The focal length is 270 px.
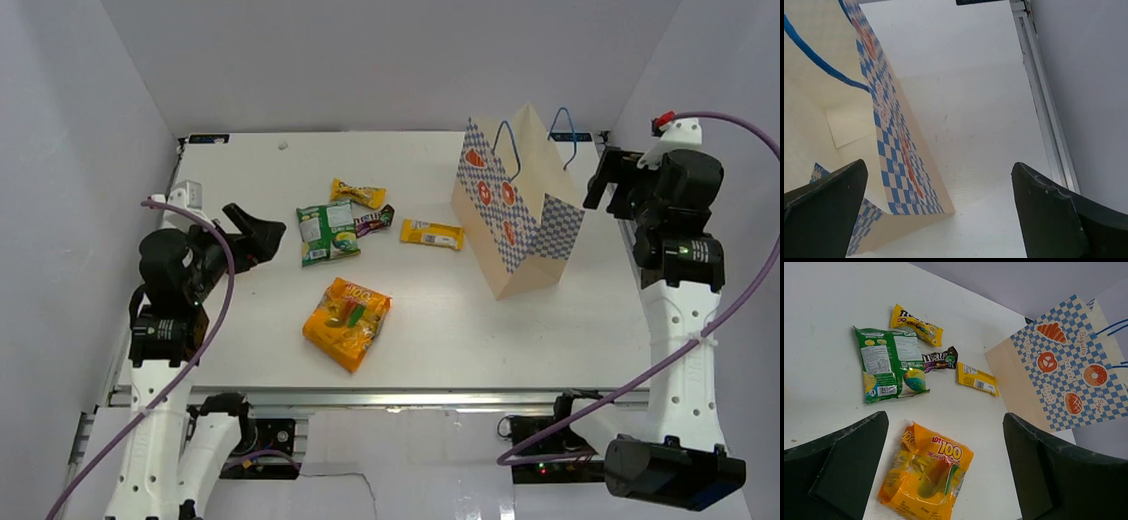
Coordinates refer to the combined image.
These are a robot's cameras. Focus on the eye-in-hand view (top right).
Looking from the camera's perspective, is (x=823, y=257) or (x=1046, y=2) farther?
(x=1046, y=2)

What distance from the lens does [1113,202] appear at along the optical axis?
0.396 meters

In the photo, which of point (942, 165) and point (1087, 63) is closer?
point (1087, 63)

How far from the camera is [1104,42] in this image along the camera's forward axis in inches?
14.73

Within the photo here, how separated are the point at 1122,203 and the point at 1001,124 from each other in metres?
0.221

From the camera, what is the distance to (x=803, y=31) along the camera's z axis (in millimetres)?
319

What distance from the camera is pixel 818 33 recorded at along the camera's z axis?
33.2 cm

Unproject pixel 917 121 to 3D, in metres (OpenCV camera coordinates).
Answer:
(-0.071, -0.013, 0.501)

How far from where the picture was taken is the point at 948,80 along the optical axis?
1.739 feet

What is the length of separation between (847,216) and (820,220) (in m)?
0.027

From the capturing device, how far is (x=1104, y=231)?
63mm

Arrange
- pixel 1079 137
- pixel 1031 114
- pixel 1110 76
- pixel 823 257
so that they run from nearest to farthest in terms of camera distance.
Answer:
pixel 823 257 → pixel 1110 76 → pixel 1079 137 → pixel 1031 114

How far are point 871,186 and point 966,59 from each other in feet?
0.982

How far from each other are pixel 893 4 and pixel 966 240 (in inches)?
19.76

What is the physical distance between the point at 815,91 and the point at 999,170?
1.076 feet

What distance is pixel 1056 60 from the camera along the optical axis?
0.518 metres

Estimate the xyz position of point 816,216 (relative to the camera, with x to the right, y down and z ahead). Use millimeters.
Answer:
(-49, 31, 93)

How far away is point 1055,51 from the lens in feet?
1.707

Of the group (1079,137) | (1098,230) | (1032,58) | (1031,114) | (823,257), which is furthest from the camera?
(1032,58)

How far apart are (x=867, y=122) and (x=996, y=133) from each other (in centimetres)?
23.3

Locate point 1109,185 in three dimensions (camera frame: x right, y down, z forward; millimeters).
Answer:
(225, 84, 400)

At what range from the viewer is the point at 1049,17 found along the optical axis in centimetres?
52.9

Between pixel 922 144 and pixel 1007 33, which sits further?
pixel 1007 33
